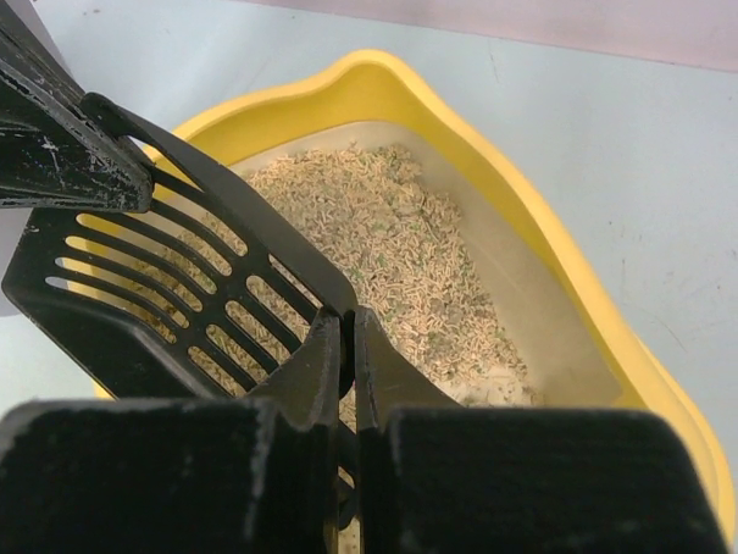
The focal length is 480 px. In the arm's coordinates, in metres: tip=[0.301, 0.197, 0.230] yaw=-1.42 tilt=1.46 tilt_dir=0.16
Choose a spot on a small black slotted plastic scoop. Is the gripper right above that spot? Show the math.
Small black slotted plastic scoop: at (134, 325)
Where the gripper would land: (382, 456)
Offset right in the picture ≈ -0.086 m
Offset up in the picture ≈ 0.013 m
Picture right, in the arm's axes = (cos(yaw), sin(yaw)) = (cos(-1.42), sin(-1.42)) = (0.150, -0.989)
Picture up, in the arm's axes = (-sin(yaw), cos(yaw)) = (0.989, 0.150)
Move = offset right * picture right + offset up * picture up = -0.086 * (0.150, -0.989) + 0.013 * (0.989, 0.150) = (0.000, 0.087) m
Goal = tip + move = (0.301, 0.197) + (0.000, 0.087) = (0.301, 0.284) m
Distance to move = sqrt(0.000^2 + 0.087^2) = 0.087 m
Lined up (within 0.02 m)? 0.087 >= 0.02, so no
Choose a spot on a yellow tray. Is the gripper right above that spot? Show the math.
Yellow tray: at (367, 101)
Where the gripper would land: (382, 456)
Offset right in the picture ≈ 0.004 m
Offset up in the picture ≈ 0.217 m
Picture right, in the arm's axes = (cos(yaw), sin(yaw)) = (cos(-1.42), sin(-1.42)) = (0.150, -0.989)
Picture up, in the arm's axes = (-sin(yaw), cos(yaw)) = (0.989, 0.150)
Move = offset right * picture right + offset up * picture up = 0.004 * (0.150, -0.989) + 0.217 * (0.989, 0.150) = (0.215, 0.029) m
Goal = tip + move = (0.301, 0.197) + (0.215, 0.029) = (0.516, 0.226) m
Distance to move = sqrt(0.215^2 + 0.029^2) = 0.217 m
Lined up (within 0.02 m)? 0.217 >= 0.02, so no
